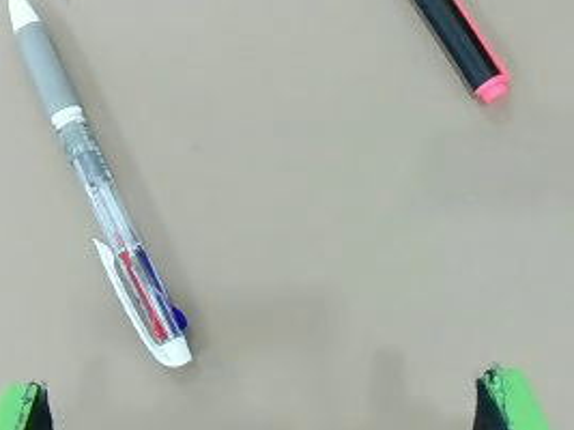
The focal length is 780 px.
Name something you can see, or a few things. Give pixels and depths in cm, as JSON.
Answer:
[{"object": "silvery-white pen", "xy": [99, 183], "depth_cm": 25.0}]

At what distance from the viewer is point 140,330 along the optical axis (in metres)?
0.247

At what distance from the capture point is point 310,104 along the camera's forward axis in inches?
9.95

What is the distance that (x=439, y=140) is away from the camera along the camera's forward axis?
9.76 inches

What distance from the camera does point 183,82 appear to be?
0.257m

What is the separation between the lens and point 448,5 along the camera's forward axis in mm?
242

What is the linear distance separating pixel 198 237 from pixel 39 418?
0.391 ft

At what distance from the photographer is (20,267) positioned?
0.257 m

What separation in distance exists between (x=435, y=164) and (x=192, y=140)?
0.261 feet

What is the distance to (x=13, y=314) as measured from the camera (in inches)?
10.08

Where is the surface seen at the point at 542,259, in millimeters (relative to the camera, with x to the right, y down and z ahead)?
(82, 15, 242)

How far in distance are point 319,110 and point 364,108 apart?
1.5 centimetres

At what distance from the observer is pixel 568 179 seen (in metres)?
0.243

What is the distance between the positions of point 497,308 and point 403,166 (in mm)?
55

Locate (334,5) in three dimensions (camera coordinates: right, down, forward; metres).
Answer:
(0.016, -0.070, 0.254)
